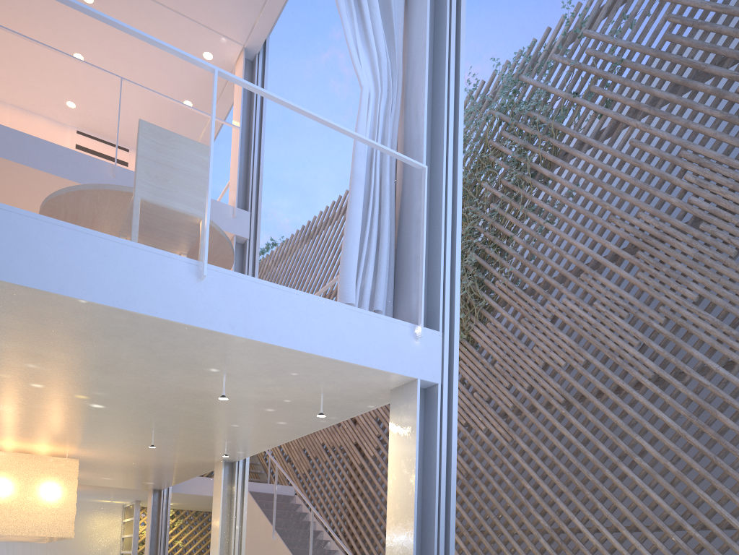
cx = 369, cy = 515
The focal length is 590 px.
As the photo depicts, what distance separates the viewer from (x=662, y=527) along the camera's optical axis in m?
2.96

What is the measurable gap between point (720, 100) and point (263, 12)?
2495mm

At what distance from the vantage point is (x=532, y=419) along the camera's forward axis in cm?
364

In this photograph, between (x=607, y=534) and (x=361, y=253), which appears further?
(x=607, y=534)

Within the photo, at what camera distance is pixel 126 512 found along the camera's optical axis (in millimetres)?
6494

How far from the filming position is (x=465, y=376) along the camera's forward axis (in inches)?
162

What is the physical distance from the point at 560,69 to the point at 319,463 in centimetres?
342

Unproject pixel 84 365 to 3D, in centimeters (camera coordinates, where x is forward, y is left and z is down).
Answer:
(177, 85, -45)

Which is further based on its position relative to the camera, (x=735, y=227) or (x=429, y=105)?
(x=735, y=227)

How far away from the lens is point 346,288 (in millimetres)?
1792

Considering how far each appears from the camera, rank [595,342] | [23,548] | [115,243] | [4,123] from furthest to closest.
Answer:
[23,548]
[4,123]
[595,342]
[115,243]

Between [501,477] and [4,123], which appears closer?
[501,477]

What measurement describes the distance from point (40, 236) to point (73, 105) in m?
3.81

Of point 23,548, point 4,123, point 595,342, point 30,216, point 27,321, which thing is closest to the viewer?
point 30,216

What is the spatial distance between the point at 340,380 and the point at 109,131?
3880 millimetres

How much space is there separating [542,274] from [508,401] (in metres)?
0.78

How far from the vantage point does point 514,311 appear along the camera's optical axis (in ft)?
12.8

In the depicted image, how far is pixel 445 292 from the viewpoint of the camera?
1.87 m

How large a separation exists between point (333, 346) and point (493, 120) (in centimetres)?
356

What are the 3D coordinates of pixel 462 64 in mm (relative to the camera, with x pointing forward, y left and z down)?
(1957, -306, -1487)

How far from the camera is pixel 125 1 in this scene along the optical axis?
3303mm

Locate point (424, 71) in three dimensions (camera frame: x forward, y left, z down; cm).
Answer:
(188, -17, -140)

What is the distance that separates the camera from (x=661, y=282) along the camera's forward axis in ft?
10.3
